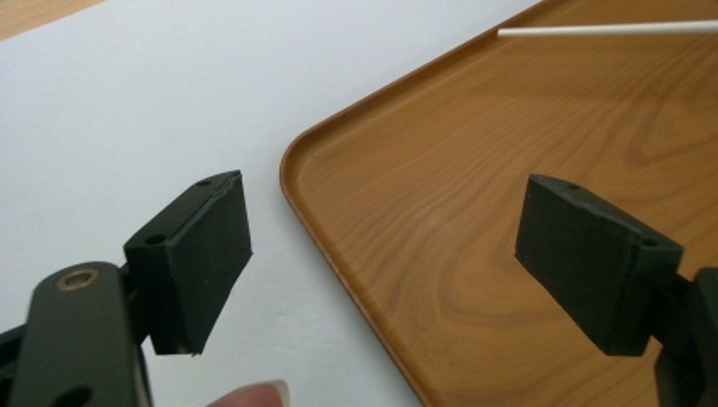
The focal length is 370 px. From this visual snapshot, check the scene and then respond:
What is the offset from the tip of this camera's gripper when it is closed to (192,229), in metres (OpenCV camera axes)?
(-0.040, 0.010, -0.030)

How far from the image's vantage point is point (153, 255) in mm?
70

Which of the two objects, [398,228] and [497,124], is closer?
[398,228]

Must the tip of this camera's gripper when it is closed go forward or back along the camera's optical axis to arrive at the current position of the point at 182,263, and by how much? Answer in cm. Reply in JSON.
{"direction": "back", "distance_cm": 3.5}

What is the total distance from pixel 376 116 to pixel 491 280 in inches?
4.78

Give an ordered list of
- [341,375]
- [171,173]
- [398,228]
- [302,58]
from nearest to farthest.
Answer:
[341,375] < [398,228] < [171,173] < [302,58]

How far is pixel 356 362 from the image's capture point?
0.176 m

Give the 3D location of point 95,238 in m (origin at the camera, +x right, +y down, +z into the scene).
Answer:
(-0.151, 0.020, 0.209)

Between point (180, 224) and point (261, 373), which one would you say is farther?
point (261, 373)

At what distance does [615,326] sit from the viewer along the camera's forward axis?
7.7 centimetres

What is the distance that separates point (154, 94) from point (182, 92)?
0.76 inches

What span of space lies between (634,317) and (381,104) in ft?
0.620

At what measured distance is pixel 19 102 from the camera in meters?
0.256

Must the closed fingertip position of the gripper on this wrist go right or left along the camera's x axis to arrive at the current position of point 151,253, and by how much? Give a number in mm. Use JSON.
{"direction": "left", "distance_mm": 44}

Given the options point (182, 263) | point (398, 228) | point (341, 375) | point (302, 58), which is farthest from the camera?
point (302, 58)

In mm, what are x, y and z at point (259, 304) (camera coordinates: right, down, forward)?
(-51, 52, 189)

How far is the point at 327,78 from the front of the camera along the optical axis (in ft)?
0.842

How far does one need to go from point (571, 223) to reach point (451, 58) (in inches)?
7.50

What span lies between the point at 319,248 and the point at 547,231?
0.380 feet

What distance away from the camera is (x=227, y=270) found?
9.3 cm

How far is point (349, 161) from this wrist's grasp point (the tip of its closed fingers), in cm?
11.8

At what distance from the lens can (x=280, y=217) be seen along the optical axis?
21.1 cm

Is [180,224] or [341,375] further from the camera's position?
[341,375]

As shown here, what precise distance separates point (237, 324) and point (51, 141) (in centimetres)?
18.3

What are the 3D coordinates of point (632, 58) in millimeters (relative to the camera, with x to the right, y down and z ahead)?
(188, -100, 251)

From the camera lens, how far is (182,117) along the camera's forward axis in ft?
0.806

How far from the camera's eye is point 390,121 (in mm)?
235
